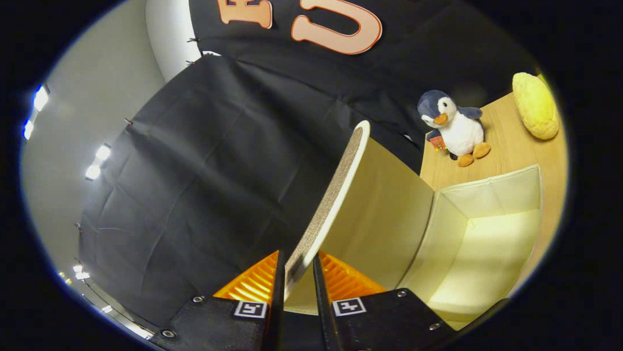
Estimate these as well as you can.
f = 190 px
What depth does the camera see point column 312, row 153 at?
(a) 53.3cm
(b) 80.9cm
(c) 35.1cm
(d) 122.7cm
b
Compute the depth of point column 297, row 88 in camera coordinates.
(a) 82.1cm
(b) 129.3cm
a
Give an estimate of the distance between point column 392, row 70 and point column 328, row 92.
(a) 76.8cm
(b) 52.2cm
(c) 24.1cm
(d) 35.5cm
d
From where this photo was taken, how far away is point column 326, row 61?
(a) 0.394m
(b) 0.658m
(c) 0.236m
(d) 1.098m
b
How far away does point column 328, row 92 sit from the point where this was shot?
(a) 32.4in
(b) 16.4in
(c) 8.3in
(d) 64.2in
a
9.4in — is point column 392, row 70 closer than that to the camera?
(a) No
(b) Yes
a
